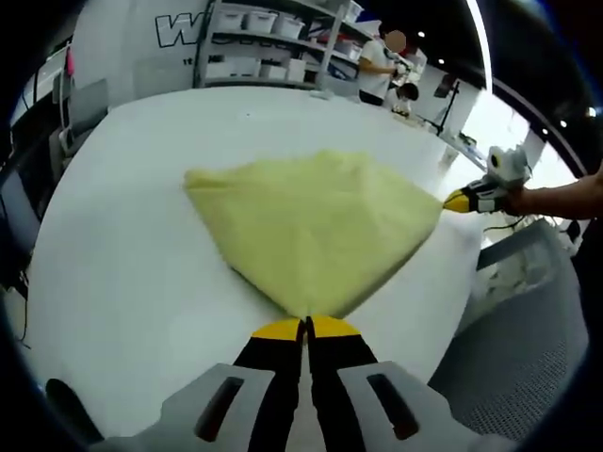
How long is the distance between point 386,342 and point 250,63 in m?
2.523

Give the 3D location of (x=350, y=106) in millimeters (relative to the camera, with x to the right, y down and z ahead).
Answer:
(245, -649, 937)

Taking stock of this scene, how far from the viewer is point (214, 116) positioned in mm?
407

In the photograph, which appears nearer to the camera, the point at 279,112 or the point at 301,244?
the point at 301,244

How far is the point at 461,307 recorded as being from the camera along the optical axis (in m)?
0.177

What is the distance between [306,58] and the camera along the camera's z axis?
226.4 centimetres

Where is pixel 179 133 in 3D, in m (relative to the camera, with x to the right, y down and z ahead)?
(-0.253, -0.187, 0.314)

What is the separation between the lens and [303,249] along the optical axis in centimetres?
17.2

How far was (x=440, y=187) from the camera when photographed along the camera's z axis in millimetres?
426

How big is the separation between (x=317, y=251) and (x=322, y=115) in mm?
587

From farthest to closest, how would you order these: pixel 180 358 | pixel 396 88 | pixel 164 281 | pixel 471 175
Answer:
pixel 396 88, pixel 471 175, pixel 164 281, pixel 180 358

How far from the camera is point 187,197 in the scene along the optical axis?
0.201 meters

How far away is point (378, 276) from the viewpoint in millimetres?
174

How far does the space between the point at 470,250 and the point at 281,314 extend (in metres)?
0.341

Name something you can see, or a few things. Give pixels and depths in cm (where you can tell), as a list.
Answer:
- pale yellow garment (316, 226): 19.6 cm
- person (382, 61): 121.1 cm
- white table (132, 245)

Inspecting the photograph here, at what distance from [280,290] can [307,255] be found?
40 millimetres

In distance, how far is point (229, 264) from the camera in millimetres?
159

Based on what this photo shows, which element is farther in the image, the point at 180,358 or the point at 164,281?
the point at 164,281
